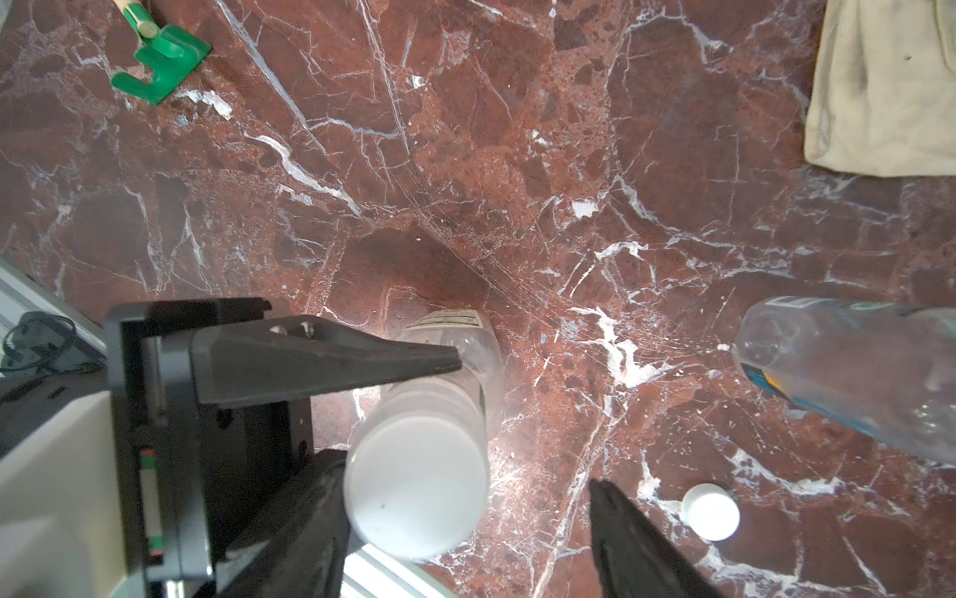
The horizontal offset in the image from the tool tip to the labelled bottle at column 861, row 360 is 0.22 metres right.
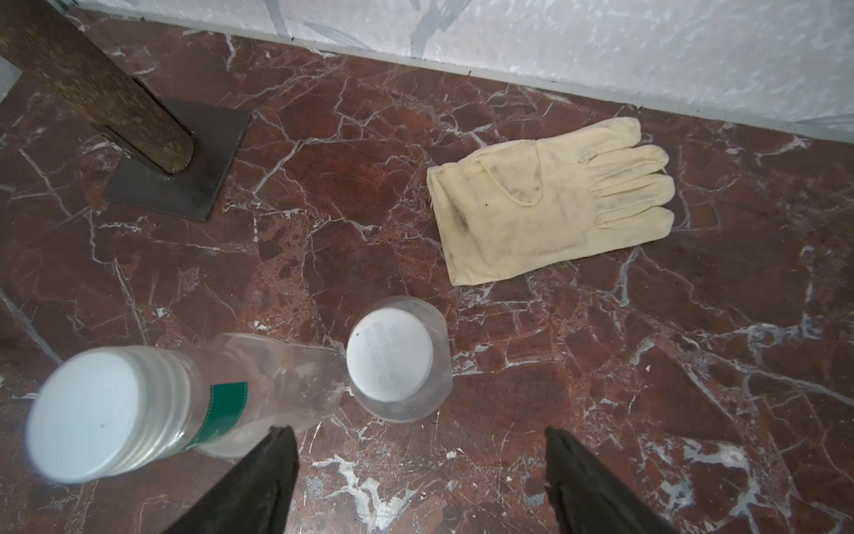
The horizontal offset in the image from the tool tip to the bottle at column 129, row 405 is 0.10 metres left.
